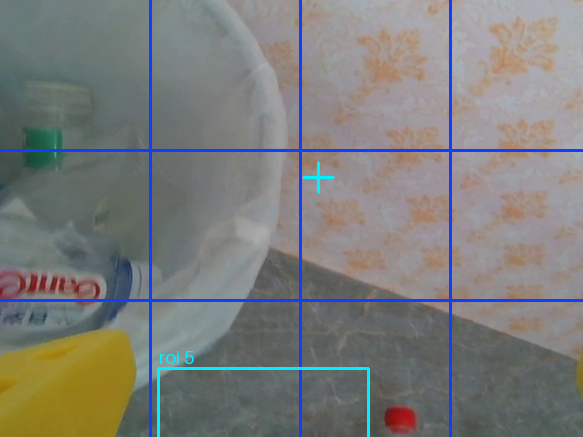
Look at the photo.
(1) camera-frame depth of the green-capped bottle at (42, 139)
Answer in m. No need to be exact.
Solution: 0.29 meters
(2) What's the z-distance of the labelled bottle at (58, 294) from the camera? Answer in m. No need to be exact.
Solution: 0.19 meters
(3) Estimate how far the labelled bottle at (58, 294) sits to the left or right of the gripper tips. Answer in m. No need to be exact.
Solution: 0.13 meters to the left
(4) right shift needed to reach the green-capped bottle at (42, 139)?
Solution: no
